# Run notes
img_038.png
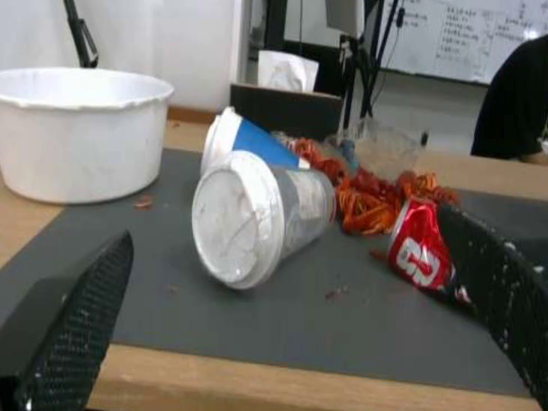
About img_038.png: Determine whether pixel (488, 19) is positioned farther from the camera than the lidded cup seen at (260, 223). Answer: Yes
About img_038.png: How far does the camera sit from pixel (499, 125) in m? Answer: 1.81 m
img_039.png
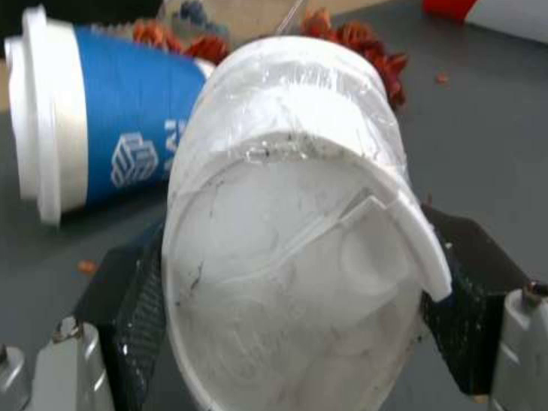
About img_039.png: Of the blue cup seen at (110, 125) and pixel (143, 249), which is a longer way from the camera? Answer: The blue cup seen at (110, 125)
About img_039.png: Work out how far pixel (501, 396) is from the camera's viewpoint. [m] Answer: 0.09 m
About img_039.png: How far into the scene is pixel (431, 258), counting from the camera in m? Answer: 0.10 m
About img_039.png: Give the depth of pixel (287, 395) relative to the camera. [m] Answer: 0.11 m
